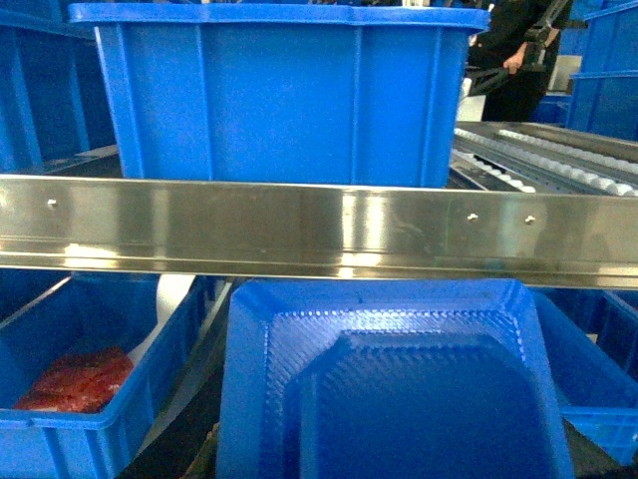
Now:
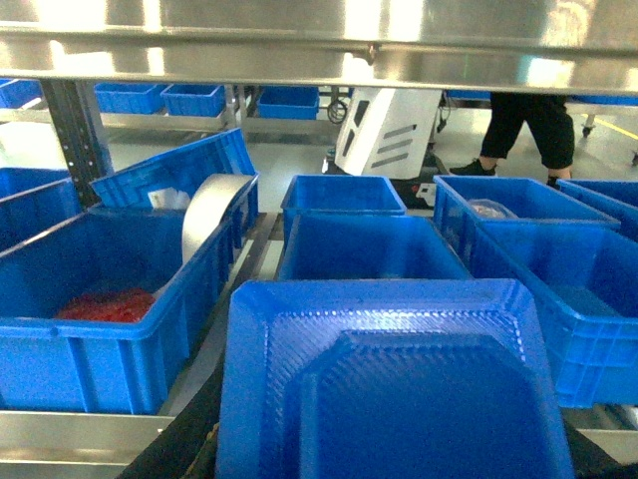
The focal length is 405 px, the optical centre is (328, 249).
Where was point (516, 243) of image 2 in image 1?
hidden
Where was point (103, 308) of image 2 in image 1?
[80, 376]
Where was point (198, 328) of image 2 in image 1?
[166, 394]
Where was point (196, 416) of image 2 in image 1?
on the gripper
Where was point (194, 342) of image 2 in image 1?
[162, 407]
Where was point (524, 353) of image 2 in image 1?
on the gripper
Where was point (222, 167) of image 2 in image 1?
hidden
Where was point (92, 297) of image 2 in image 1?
[73, 359]
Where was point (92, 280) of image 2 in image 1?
[75, 339]
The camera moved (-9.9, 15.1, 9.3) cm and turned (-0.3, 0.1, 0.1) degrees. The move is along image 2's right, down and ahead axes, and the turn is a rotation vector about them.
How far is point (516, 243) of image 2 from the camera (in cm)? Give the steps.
Same point in image 1: hidden, so can't triangulate
Depth by eye: about 95.3 cm
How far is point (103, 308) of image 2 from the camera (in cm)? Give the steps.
Same point in image 1: (80, 376)
Lens distortion: small
With the camera's turn undone = (80, 376) rotated by (0.3, -0.1, -0.1) degrees = (80, 374)
Parallax in y = 374 - 308 = 66 px
Pixels from centre = 374 - 249 = 125 px
Depth = (focal length * move down - pixels from centre * move ahead) / parallax = (405 * 15.1 - 125 * 9.3) / 66 = (6115.5 - 1162.5) / 66 = 4953 / 66 = 75.0 cm
